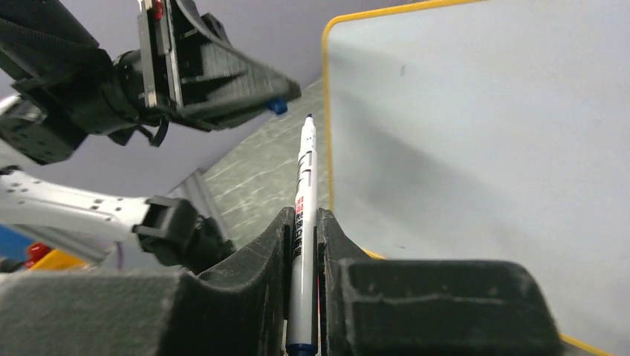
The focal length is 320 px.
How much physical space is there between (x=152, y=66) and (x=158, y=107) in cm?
3.3

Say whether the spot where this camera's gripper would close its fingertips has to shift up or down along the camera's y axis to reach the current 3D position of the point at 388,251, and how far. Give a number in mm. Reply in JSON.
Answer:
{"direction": "down", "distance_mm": 70}

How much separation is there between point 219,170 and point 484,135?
0.608 m

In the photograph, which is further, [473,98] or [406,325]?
[473,98]

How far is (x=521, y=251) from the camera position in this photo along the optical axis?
276 mm

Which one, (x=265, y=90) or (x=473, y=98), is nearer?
(x=265, y=90)

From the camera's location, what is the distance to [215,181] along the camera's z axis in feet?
2.389

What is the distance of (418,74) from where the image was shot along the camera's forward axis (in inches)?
11.64

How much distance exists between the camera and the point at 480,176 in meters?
0.281

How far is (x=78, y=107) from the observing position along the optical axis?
0.903 ft

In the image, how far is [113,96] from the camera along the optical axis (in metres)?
0.264

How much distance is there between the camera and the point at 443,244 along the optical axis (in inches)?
12.82

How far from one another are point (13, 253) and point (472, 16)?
3.534 ft

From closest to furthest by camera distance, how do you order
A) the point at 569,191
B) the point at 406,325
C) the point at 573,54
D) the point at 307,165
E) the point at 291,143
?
the point at 406,325
the point at 307,165
the point at 573,54
the point at 569,191
the point at 291,143

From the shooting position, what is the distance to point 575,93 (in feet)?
0.724

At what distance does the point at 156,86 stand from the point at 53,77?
0.092 meters

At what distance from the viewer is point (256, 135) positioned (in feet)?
2.522

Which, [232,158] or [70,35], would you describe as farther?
[232,158]

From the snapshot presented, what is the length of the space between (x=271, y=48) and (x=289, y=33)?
54mm

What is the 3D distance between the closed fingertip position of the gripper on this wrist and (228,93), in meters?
0.135

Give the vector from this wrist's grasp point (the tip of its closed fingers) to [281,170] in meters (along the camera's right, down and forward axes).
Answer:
(-0.071, -0.030, 0.489)

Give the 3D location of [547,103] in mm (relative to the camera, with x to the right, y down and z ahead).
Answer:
(166, -53, 233)

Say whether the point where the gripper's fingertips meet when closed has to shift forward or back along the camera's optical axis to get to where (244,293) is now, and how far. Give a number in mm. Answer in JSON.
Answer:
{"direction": "back", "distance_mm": 97}

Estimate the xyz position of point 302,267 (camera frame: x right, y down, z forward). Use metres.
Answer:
(-0.007, 0.033, 0.118)

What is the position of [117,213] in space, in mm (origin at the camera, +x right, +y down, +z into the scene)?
(-285, 51, 448)

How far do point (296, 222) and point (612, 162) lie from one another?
22.6cm

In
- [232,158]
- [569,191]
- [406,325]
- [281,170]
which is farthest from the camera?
[232,158]
